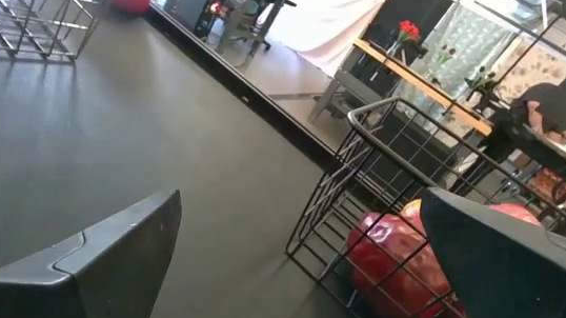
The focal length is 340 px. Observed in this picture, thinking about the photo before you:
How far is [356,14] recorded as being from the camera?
4024 millimetres

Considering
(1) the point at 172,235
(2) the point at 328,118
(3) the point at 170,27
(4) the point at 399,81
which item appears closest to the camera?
(1) the point at 172,235

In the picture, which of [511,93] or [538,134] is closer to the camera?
[538,134]

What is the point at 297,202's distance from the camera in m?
0.34

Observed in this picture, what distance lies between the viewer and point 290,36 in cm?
419.4

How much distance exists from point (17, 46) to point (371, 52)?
279.2 centimetres

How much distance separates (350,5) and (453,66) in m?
1.46

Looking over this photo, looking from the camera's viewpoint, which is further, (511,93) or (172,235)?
(511,93)

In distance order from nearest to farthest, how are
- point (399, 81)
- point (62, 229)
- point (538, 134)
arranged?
point (62, 229), point (538, 134), point (399, 81)

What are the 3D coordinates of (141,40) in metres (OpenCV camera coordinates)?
(-0.193, -0.161, 0.456)

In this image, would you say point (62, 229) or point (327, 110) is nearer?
point (62, 229)

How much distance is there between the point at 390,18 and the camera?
11.636 ft

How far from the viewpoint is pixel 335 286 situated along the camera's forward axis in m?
0.27

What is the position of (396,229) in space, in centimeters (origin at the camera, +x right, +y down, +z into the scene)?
(8.6, 5.3, 26.3)

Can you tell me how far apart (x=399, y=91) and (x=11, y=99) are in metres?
3.09

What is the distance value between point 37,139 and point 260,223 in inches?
6.81

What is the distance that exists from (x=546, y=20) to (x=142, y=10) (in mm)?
4155

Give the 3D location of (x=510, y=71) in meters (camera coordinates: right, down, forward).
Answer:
(2.104, -0.811, 3.145)

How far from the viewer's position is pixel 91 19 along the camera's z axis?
1.381ft

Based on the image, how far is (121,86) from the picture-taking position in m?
0.34

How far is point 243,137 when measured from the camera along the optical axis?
391mm

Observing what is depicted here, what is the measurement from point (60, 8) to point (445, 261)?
479 mm

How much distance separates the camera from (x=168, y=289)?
0.646ft
